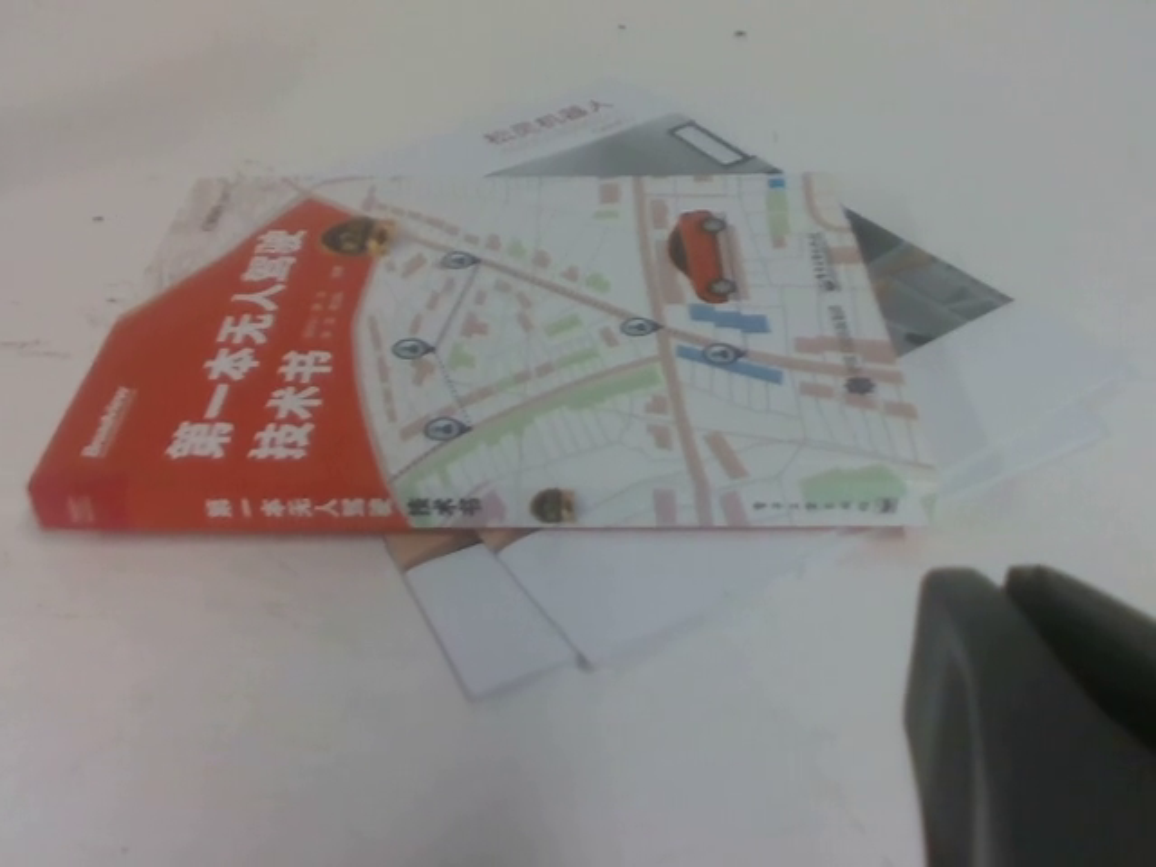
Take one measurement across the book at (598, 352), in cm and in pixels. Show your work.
Real size ≈ 24.5 cm
Edges: (99, 355), (892, 351)
Size in pixels = √((892 − 99)² + (355 − 351)²) = 793 px
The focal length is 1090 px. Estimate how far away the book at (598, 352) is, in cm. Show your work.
Depth = focal length × real size / size in pixels = 1090 × 24.5 / 793 = 33.7 cm
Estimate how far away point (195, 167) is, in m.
0.489
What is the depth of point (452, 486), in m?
0.299
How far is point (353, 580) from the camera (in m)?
0.298
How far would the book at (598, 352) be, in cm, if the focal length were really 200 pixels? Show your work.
Depth = focal length × real size / size in pixels = 200 × 24.5 / 793 = 6.2 cm
